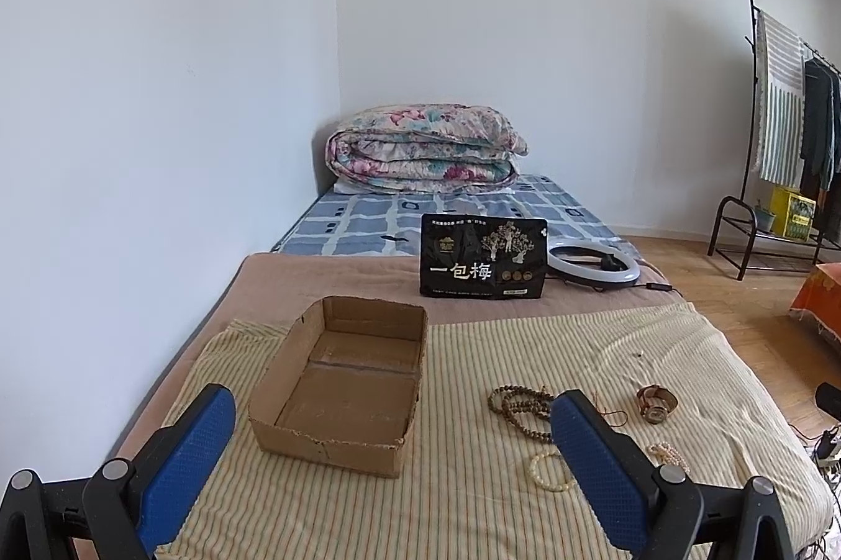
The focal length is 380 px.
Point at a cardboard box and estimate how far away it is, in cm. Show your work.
Pixel: (337, 395)
Opposite edges: (270, 364), (418, 395)
Apparent size = √((418 − 270)² + (395 − 364)²) = 151 px
Physical size ≈ 18.9 cm
Distance from the camera = focal length × physical size ÷ apparent size = 380 × 18.9 ÷ 151 = 47.6 cm
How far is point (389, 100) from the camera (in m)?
1.698
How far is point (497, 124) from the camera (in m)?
1.256
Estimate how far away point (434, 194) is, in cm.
139.1
